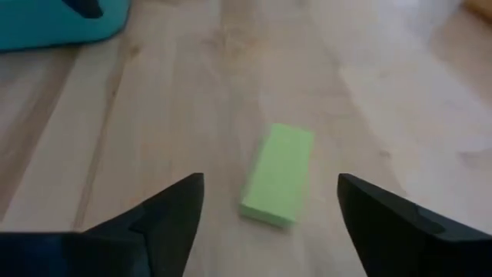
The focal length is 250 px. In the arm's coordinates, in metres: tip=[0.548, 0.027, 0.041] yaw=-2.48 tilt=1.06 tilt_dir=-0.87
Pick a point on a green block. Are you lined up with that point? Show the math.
Green block: at (274, 191)
Where the gripper would land if it went straight down: (271, 209)
Error right in the image ≈ 0.002 m
Error up in the image ≈ 0.010 m
Image right, in the arm's axes = (cos(yaw), sin(yaw)) = (cos(-2.48), sin(-2.48)) = (-0.789, -0.614)
Image up, in the arm's axes = (-sin(yaw), cos(yaw)) = (0.614, -0.789)
Move = error right × image right + error up × image up = 0.002 × (-0.789, -0.614) + 0.010 × (0.614, -0.789) = (0.005, -0.009) m
Target = tip + move = (0.548, 0.027) + (0.005, -0.009) = (0.553, 0.018) m
Distance to move = √(0.005² + (-0.009)²) = 0.010 m
Lined up (within 0.02 m)? 0.010 < 0.02, so yes
